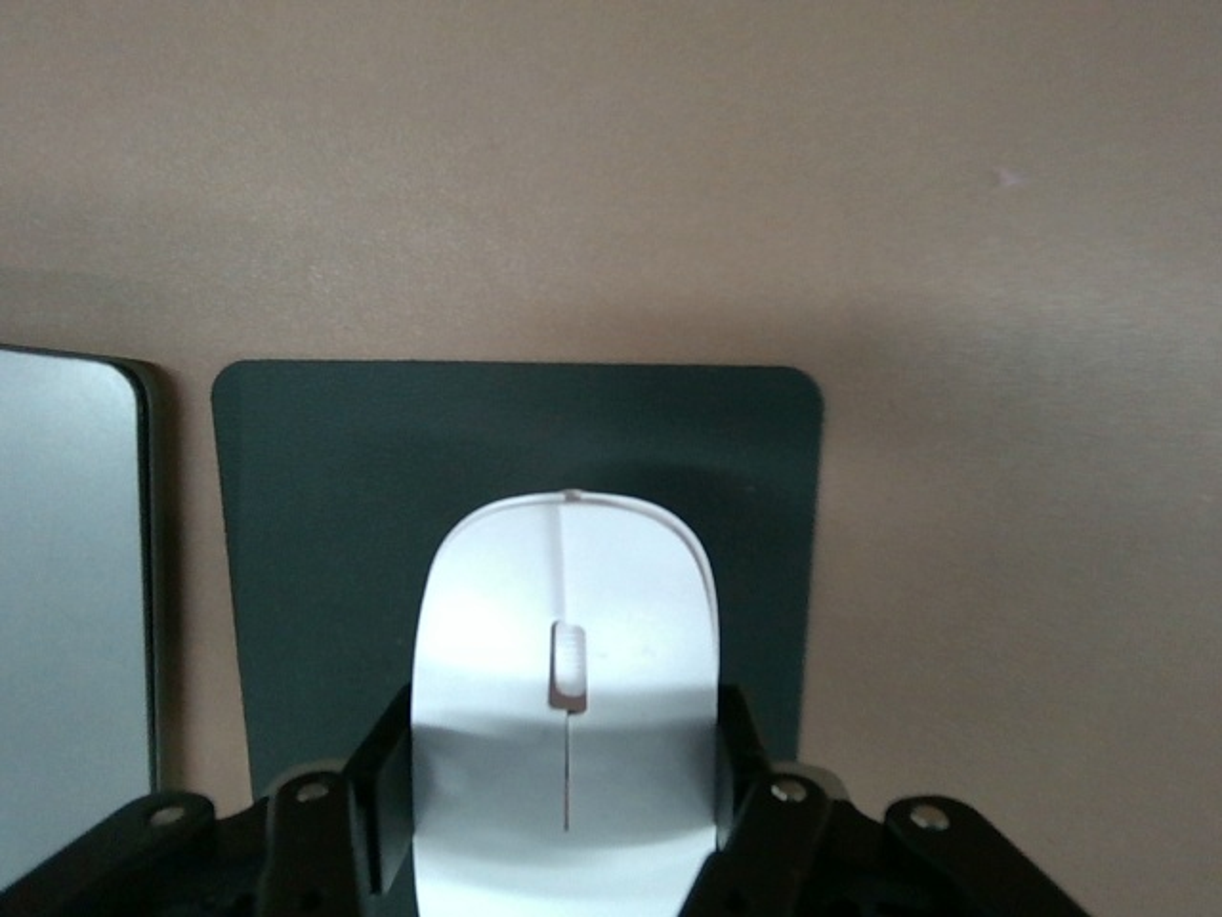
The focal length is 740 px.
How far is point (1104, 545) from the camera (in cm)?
20.0
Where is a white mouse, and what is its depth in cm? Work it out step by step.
Pixel: (566, 667)
Opposite edges: (413, 703), (715, 703)
Span in pixels = 715 − 413 = 302 px
Actual span ≈ 5.4 cm
Depth = focal length × actual span ÷ span in pixels = 740 × 5.4 ÷ 302 = 13.2 cm
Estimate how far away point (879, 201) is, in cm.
18.3
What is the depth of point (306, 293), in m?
0.189
